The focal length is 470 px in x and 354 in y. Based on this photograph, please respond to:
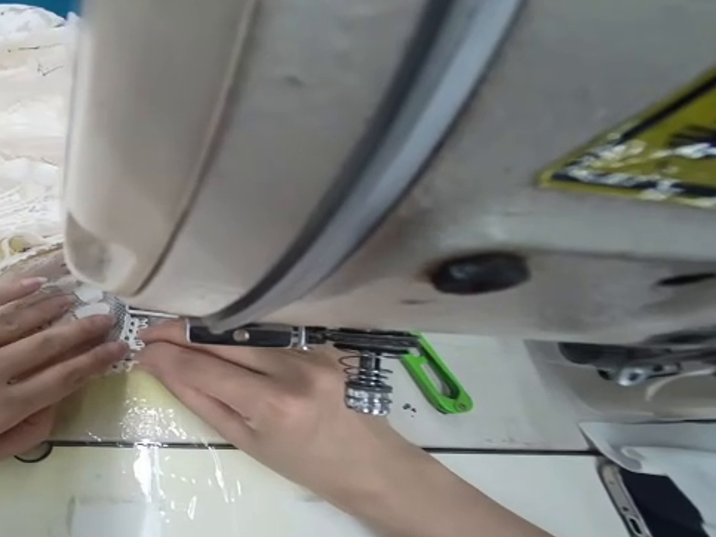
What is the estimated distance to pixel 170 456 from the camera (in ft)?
0.708

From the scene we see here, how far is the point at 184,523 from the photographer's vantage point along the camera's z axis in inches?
7.95

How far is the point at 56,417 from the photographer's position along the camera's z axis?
0.182 m

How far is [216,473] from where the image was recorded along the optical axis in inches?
8.88

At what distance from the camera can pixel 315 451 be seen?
0.199m

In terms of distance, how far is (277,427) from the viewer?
0.614ft

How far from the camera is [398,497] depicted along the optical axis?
224mm
